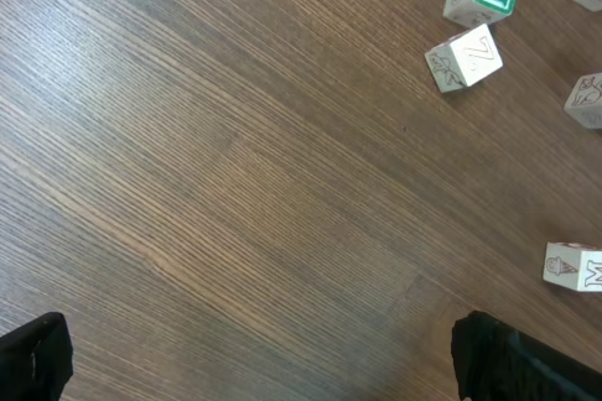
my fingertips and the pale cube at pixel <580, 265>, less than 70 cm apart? Yes.
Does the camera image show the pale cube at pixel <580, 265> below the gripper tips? No.
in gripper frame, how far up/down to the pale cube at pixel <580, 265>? 10.0 cm down.
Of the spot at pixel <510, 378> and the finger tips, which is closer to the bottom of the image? The spot at pixel <510, 378>.
